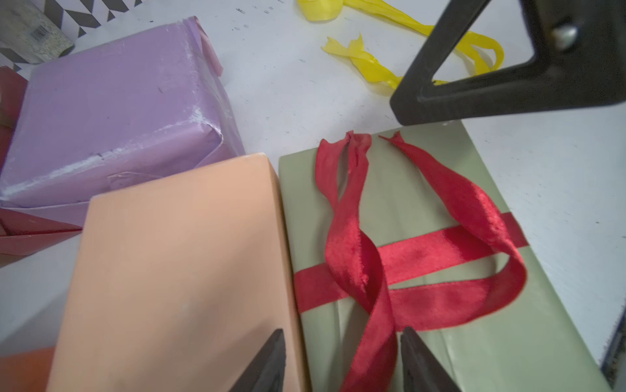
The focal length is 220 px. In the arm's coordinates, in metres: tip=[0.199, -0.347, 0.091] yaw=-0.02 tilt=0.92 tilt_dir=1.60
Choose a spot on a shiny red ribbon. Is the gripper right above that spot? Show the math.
Shiny red ribbon: at (359, 270)
Where the gripper would land: (328, 328)
Offset right in the image ≈ 0.017 m
Offset up in the image ≈ 0.024 m
Image right, in the arm's axes = (cos(yaw), sin(yaw)) = (cos(-0.02), sin(-0.02)) = (1.000, -0.020)
Image up, in the arm's axes = (-sin(yaw), cos(yaw)) = (0.020, 1.000)
Move = offset right · image right + offset up · image up = 0.017 · (1.000, -0.020) + 0.024 · (0.020, 1.000) = (0.017, 0.024) m
Target = tip + move = (0.199, -0.347) + (0.017, 0.024) = (0.216, -0.323) m
Length of the move = √(0.017² + 0.024²) = 0.029 m
Lined up (within 0.02 m)? 0.029 ≥ 0.02, so no
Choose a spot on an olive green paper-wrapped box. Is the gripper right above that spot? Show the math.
Olive green paper-wrapped box: at (518, 350)
Where the gripper would land: (328, 328)
Offset right in the image ≈ 0.086 m
Offset up in the image ≈ -0.008 m
Image right, in the arm's axes = (cos(yaw), sin(yaw)) = (cos(-0.02), sin(-0.02)) = (1.000, -0.020)
Image up, in the arm's axes = (-sin(yaw), cos(yaw)) = (0.020, 1.000)
Move = offset right · image right + offset up · image up = 0.086 · (1.000, -0.020) + (-0.008) · (0.020, 1.000) = (0.086, -0.010) m
Target = tip + move = (0.199, -0.347) + (0.086, -0.010) = (0.285, -0.357) m
Length of the move = √(0.086² + (-0.010)²) = 0.087 m
Lined up (within 0.02 m)? 0.087 ≥ 0.02, so no
